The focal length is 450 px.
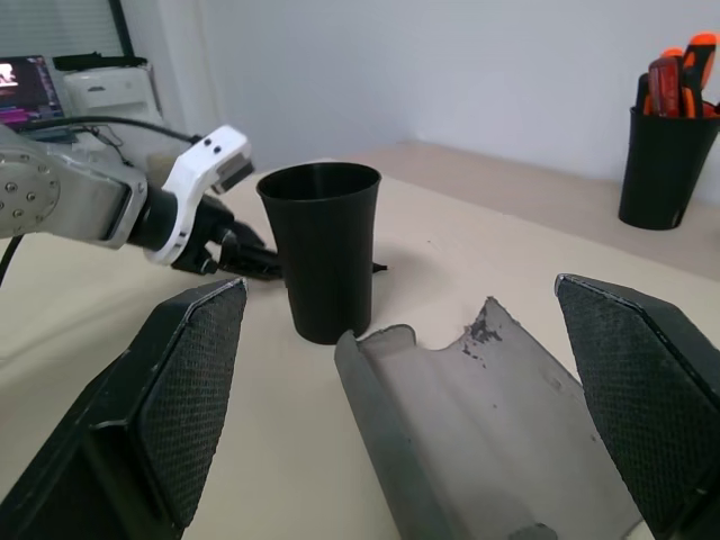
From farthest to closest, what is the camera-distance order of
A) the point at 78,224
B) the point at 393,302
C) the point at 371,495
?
1. the point at 393,302
2. the point at 78,224
3. the point at 371,495

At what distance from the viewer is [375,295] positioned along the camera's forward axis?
367 millimetres

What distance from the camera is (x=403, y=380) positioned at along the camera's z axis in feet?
0.886

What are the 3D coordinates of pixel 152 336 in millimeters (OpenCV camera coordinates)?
(-31, 10, 67)

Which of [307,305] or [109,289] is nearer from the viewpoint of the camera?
[307,305]

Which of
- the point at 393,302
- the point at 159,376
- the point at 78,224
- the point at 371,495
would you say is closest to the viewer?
the point at 159,376

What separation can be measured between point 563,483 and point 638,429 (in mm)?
161

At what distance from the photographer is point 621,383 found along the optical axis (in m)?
0.077

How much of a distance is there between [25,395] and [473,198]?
480 mm

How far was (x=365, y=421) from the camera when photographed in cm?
23.5

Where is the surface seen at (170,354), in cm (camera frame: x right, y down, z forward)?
(-2.7, 1.2, 6.4)

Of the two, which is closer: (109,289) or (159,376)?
(159,376)

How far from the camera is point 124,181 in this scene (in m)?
0.294

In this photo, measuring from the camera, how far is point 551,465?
21.5 centimetres

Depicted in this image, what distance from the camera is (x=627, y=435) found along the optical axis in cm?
7.5

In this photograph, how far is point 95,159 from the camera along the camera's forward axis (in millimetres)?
291

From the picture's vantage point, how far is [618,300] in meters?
0.078

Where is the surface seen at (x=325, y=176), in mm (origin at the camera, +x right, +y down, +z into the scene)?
(-22, -68, 322)

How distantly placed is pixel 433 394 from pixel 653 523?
0.194 m

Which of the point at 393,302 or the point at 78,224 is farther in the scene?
the point at 393,302

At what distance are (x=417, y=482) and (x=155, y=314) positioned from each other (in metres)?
0.151

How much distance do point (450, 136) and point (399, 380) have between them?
0.584 metres

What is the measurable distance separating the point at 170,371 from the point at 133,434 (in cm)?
1.0
